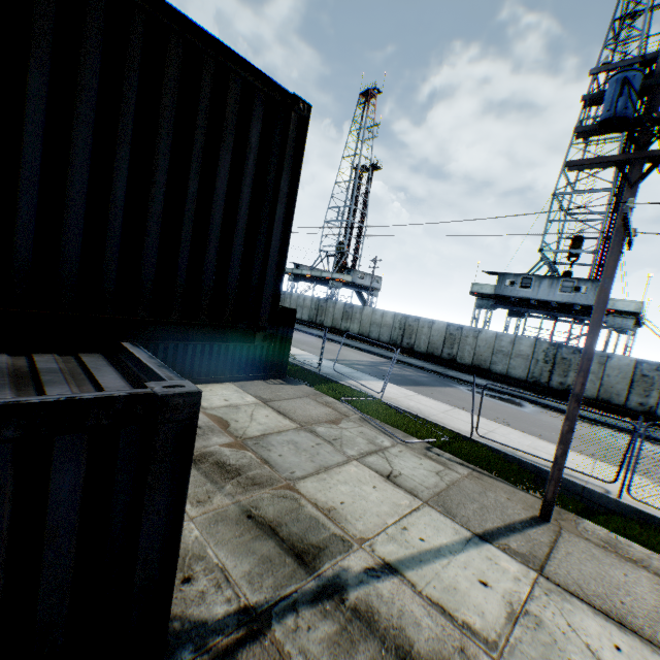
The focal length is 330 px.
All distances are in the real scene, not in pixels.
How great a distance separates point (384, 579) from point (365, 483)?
2.41m

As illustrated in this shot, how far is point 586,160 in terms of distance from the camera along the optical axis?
664 centimetres

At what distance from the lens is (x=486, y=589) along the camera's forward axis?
4.82 meters

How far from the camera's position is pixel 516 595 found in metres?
4.80

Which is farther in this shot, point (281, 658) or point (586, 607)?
point (586, 607)

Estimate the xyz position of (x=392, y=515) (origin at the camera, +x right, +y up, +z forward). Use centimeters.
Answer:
(116, -345, 614)

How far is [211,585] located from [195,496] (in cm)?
181

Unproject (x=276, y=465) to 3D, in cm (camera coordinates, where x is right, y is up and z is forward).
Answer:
(-115, -293, 712)

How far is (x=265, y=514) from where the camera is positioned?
18.2ft

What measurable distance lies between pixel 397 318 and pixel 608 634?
25118 mm

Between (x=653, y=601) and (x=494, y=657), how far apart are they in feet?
11.3

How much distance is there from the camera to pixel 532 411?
17.0m

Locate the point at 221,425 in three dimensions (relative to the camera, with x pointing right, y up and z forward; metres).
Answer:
(-2.82, -2.48, 8.56)

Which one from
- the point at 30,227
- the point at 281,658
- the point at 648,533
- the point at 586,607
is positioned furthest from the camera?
the point at 648,533

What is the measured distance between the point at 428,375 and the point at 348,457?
586 inches

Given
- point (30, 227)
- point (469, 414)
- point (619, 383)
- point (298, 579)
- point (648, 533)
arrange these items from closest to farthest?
point (30, 227) < point (298, 579) < point (648, 533) < point (469, 414) < point (619, 383)

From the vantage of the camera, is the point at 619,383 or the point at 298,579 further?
the point at 619,383

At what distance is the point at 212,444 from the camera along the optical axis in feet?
24.6

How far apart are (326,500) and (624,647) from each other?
4.44m

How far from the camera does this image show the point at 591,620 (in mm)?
4609

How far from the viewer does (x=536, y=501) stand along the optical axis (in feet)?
24.9

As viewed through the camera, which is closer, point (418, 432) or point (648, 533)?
point (648, 533)

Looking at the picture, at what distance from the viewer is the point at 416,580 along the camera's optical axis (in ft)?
15.6
